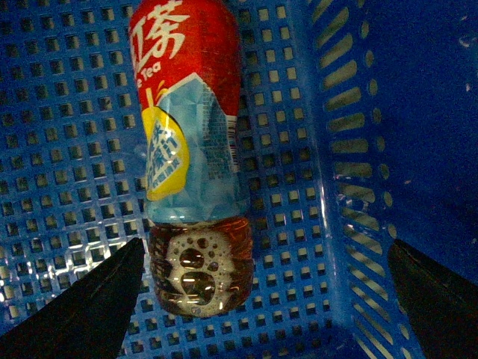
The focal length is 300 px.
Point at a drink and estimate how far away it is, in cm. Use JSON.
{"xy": [184, 41], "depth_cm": 14.7}
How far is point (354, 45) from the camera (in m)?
0.16
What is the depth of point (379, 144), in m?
0.15
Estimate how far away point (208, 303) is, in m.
0.16
